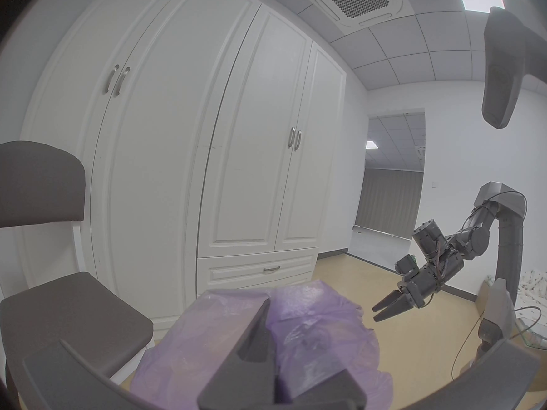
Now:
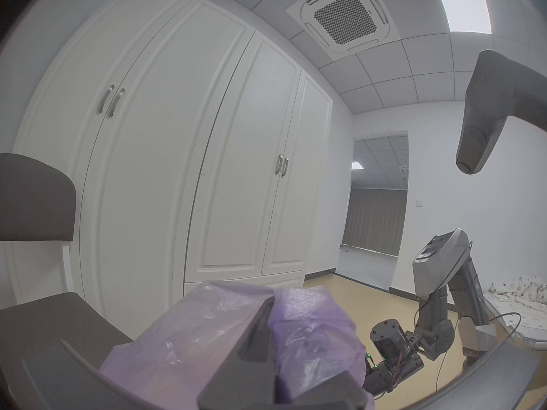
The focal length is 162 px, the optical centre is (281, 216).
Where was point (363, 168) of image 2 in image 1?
[377, 147]
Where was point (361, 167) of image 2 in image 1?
[376, 146]
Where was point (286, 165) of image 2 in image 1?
[299, 138]
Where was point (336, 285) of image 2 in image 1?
[348, 265]
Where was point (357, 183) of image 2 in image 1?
[372, 163]
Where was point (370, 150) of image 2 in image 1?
[385, 128]
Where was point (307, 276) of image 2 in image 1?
[319, 255]
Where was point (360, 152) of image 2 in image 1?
[374, 130]
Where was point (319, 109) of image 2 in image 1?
[332, 82]
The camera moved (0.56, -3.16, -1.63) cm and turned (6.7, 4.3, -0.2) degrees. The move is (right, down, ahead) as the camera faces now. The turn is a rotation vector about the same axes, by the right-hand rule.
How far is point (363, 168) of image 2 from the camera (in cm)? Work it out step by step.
Same point in image 1: (377, 147)
Lens distortion: too large to triangulate
Estimated depth ≈ 491.1 cm
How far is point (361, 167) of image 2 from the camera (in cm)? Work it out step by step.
Same point in image 1: (376, 146)
Lens distortion: too large to triangulate
Estimated depth ≈ 487.1 cm
